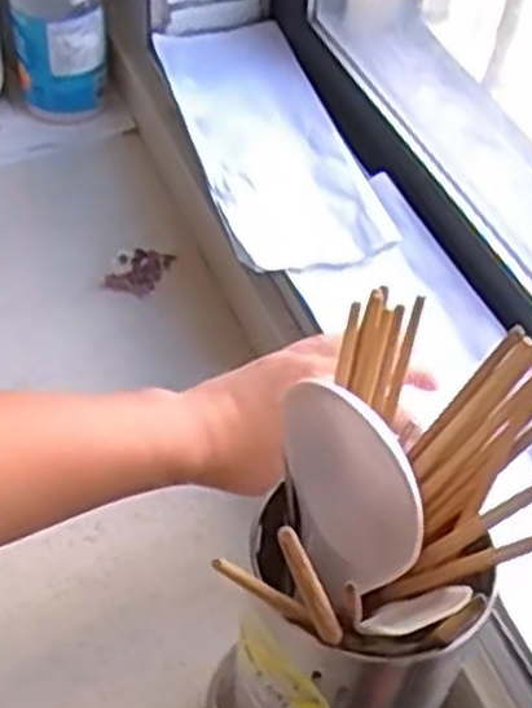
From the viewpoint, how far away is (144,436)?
431 millimetres

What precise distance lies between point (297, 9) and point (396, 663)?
60.4 cm

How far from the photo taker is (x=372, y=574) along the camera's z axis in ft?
1.24

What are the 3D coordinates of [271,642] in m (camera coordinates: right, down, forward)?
(0.002, 0.116, 0.381)

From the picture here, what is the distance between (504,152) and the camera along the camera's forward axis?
2.705ft

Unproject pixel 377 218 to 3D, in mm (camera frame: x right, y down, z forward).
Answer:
(72, -86, 657)

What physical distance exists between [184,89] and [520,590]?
0.49 metres

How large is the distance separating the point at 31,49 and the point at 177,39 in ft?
0.40

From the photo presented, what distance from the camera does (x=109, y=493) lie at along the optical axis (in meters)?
0.43

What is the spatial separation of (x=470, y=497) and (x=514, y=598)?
0.09m

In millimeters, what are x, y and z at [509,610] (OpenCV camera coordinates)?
(114, 121, 455)

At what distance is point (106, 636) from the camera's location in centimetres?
53.3

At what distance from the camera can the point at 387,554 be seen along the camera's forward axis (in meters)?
0.37

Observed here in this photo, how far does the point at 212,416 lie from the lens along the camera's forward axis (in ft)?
1.52

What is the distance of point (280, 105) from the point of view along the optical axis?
0.78 m

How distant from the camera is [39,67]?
839 mm
